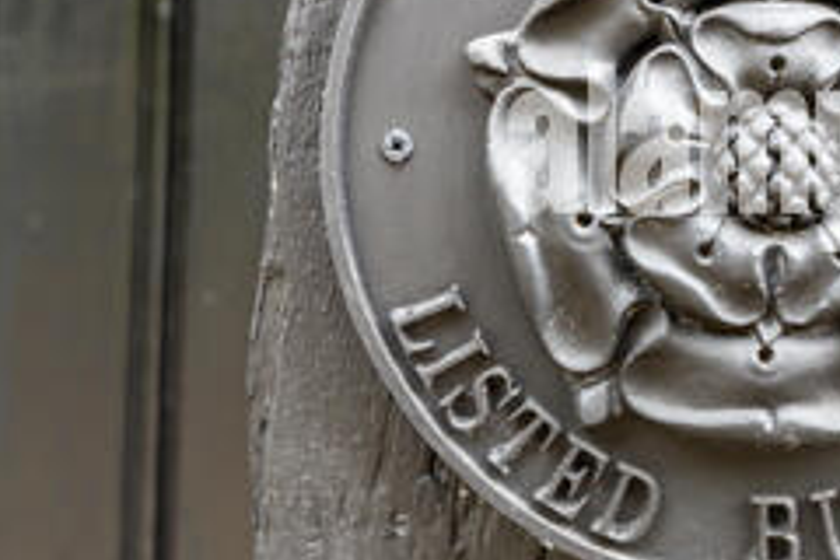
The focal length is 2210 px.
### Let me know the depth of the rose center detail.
Maybe 441 millimetres.

